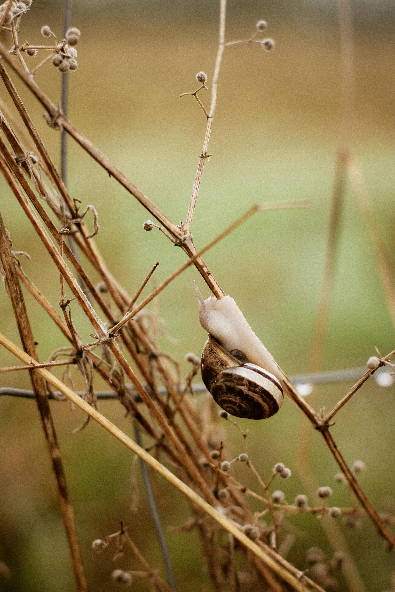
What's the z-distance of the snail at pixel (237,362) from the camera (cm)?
12.4 cm from the camera.
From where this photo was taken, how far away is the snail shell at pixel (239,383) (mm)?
It's about 117 mm away.
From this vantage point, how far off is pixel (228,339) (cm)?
Pixel (228,339) sits about 12.9 cm away.
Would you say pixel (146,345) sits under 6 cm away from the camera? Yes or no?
no
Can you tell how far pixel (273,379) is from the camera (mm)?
119 mm or so.
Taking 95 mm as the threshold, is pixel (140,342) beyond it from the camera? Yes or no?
yes
